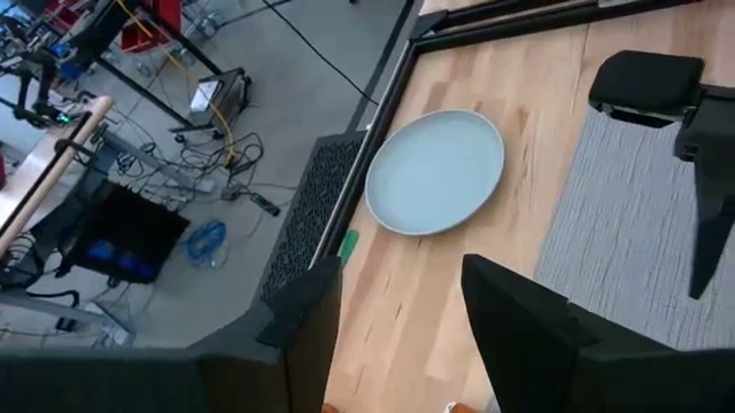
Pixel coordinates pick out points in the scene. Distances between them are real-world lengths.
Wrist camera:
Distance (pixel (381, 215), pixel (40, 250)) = 226.2 cm
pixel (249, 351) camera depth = 5.6 cm
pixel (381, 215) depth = 51.4 cm
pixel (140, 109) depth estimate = 335.7 cm
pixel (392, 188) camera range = 53.5 cm
